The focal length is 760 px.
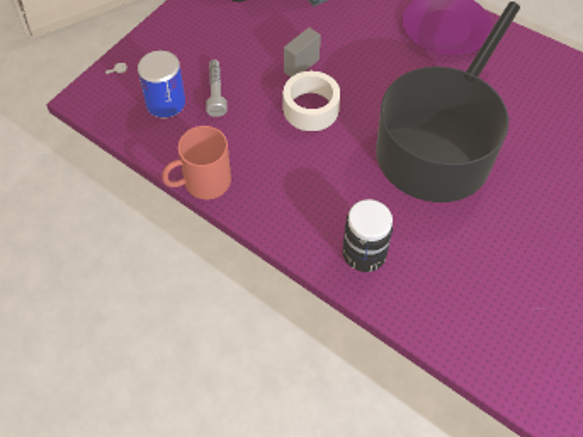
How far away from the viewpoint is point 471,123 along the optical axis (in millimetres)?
1356

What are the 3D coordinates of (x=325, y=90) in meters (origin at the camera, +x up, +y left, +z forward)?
(0.234, -0.062, 1.378)

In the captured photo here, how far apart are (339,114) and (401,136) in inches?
4.67

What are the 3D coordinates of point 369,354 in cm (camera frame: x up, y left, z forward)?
(-32.5, -18.7, 195.7)

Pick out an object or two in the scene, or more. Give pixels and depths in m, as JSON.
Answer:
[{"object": "jar", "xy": [367, 235], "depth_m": 1.124}, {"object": "mug", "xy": [203, 152], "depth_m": 1.295}, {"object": "bolt", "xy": [216, 101], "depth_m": 1.340}, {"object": "plate", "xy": [447, 22], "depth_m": 1.485}]

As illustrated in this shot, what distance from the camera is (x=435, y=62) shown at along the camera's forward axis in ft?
4.72

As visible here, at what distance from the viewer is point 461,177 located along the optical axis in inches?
48.08

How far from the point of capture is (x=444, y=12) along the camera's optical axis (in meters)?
1.50

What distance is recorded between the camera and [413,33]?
1.46m

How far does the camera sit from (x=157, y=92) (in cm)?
129.9

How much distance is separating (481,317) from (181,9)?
2.709 feet

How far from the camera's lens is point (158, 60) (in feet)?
4.25

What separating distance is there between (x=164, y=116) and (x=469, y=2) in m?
0.65

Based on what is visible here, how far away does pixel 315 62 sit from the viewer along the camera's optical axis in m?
1.43
